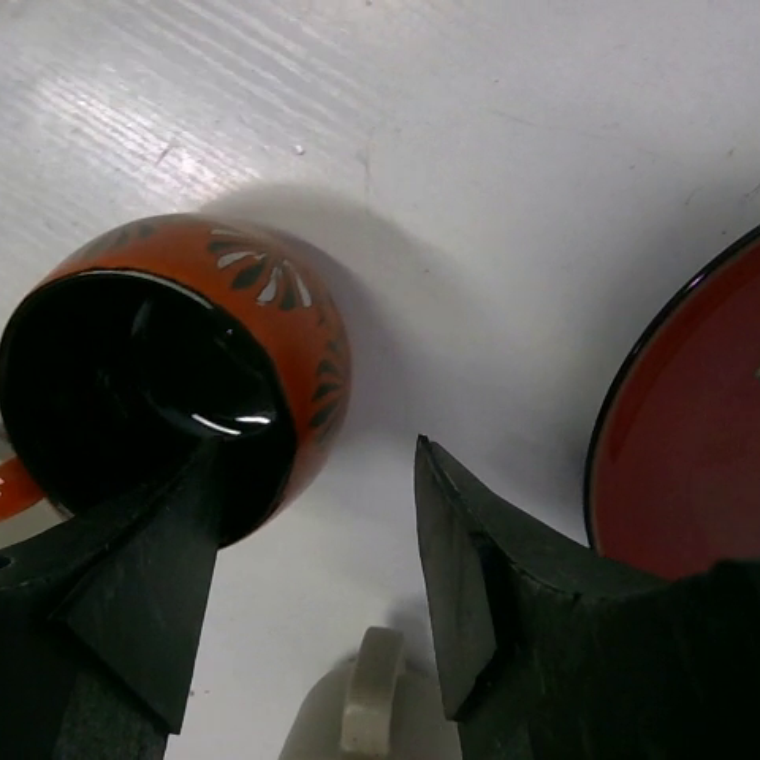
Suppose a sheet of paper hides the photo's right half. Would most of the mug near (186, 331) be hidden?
no
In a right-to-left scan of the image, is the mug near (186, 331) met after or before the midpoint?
after
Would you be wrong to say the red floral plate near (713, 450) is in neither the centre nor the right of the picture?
yes
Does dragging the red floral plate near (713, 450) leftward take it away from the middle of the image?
no
